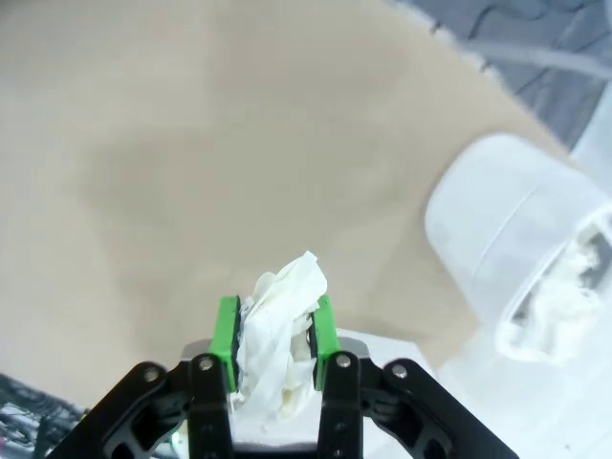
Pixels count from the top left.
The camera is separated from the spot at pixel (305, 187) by 26.9cm.
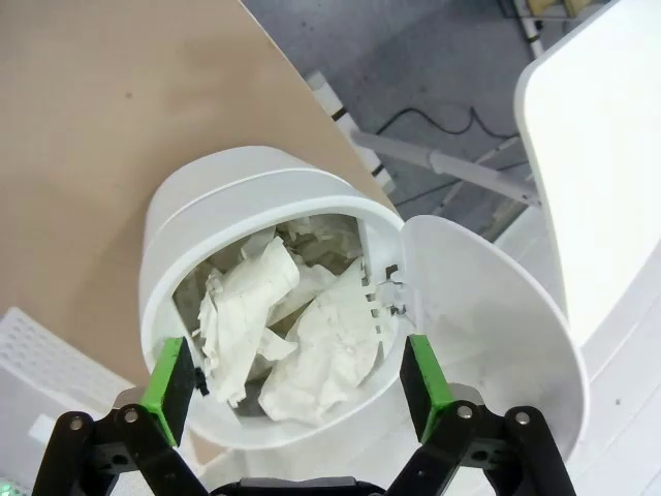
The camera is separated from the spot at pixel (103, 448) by 7.9cm.
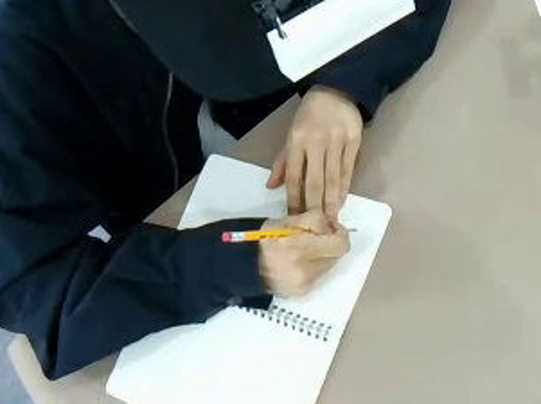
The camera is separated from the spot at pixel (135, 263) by 61.7cm.
